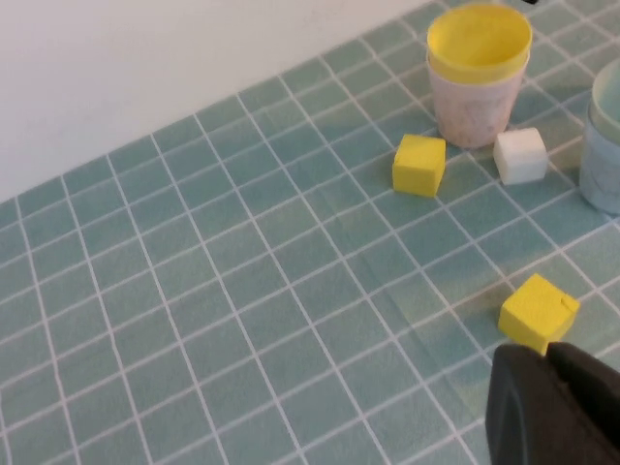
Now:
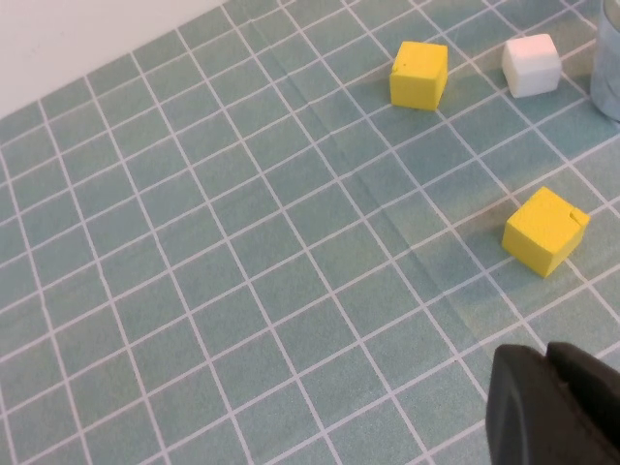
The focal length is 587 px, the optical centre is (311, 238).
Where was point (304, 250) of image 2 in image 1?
[310, 326]
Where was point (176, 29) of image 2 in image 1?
[194, 114]
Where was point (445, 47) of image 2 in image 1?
[443, 142]
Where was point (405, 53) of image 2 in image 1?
[406, 146]
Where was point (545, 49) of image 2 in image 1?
[534, 144]
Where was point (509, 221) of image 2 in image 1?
[504, 305]
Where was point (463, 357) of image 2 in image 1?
[462, 435]
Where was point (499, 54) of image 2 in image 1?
[491, 147]
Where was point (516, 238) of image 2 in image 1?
[511, 321]
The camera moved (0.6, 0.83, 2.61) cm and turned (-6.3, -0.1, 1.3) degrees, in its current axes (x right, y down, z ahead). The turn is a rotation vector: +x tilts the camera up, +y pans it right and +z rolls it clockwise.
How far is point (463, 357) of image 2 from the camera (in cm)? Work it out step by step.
In image 1: (462, 435)
Lens distortion: small
Without the rotation = (462, 435) rotated by (6.3, 0.1, -1.3) degrees = (462, 362)
Parallax in y = 362 - 357 = 5 px, too small to triangulate
Estimated depth ≈ 37.5 cm
